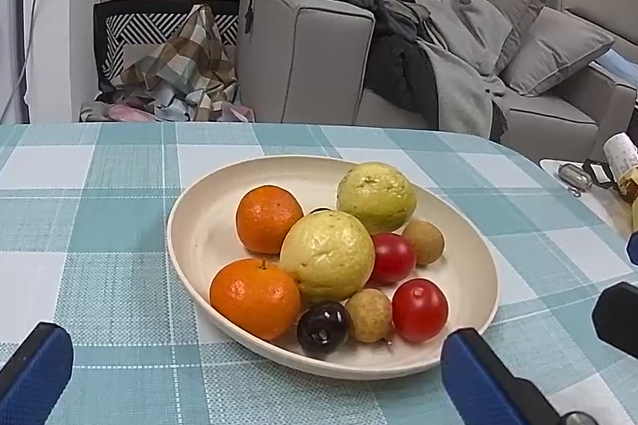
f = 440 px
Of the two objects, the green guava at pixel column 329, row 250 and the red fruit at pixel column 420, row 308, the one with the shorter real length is the red fruit.
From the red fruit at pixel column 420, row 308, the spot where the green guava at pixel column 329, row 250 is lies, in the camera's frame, 54mm left, 35mm up and 7mm forward.
